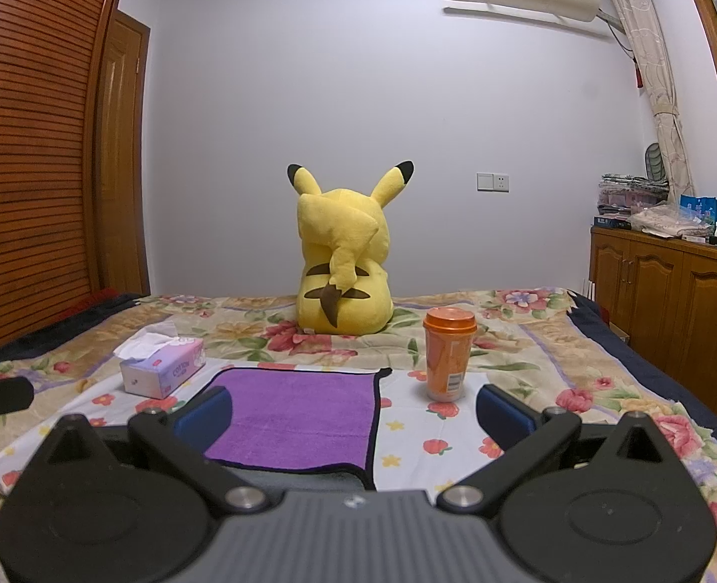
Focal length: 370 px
sensor-to-white strawberry-print cloth located at (x=430, y=439) distance:
44.9 cm
depth reading for the spot at (x=204, y=290):
201.4 cm
the spot at (x=652, y=324) camera distance:
118.7 cm
range to the spot at (x=49, y=355):
60.7 cm
distance camera to the spot at (x=560, y=331):
85.9 cm
